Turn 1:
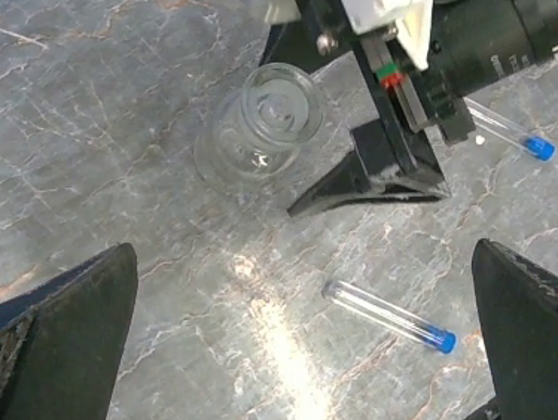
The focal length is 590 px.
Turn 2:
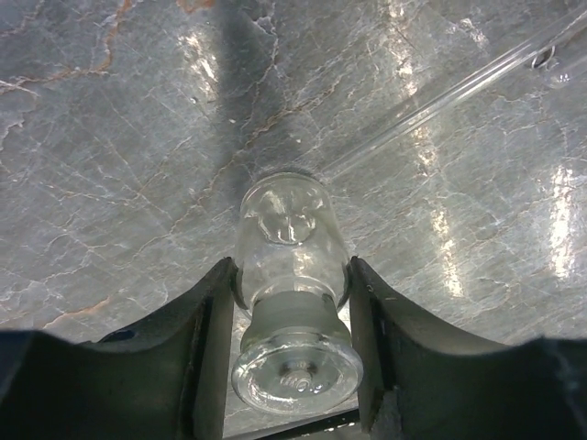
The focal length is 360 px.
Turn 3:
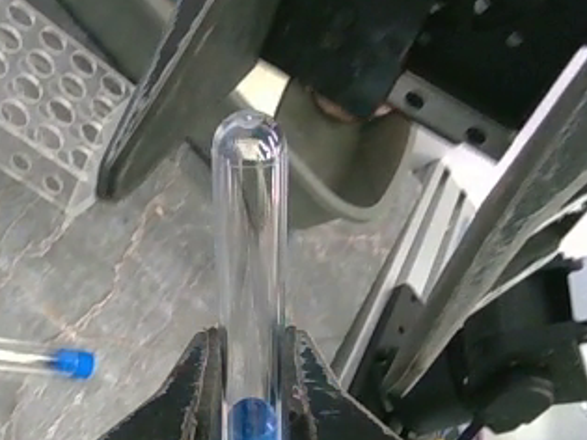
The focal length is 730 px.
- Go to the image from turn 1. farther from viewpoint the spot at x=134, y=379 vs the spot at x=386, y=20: The spot at x=134, y=379.
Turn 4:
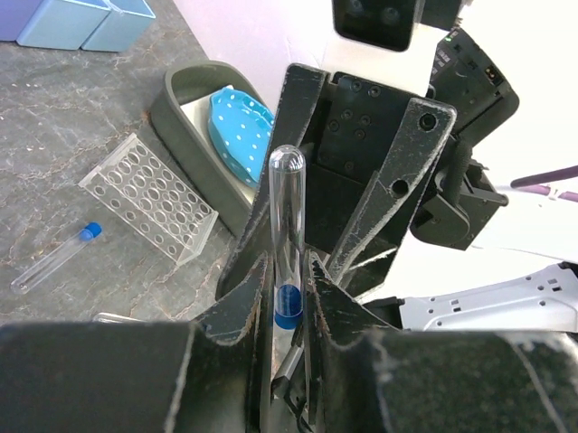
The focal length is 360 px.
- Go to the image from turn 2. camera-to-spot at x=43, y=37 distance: 0.13 m.
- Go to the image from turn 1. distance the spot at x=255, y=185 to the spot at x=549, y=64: 0.25 m.
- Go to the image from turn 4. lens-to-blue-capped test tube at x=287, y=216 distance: 0.12 m.
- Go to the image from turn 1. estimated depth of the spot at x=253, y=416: 0.31 m.
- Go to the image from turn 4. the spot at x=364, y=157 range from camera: 0.19 m.
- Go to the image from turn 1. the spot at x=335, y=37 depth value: 0.16 m.
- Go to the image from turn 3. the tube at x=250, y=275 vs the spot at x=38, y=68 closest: The tube at x=250, y=275.
